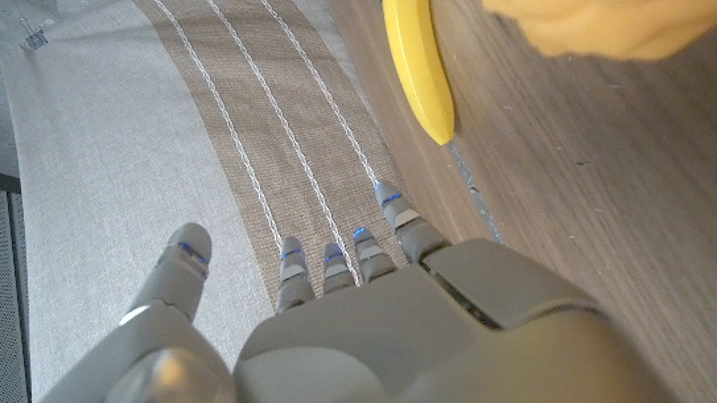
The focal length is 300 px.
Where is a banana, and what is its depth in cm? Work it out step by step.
Location: (407, 13)
Edges: (394, 60), (437, 52)
Apparent span = √((437 − 394)² + (60 − 52)²) = 44 px
True span ≈ 3.4 cm
Distance = focal length × true span / apparent span = 300 × 3.4 / 44 = 23.2 cm
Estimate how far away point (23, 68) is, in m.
0.802
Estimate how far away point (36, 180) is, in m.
0.689
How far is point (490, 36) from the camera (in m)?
0.178
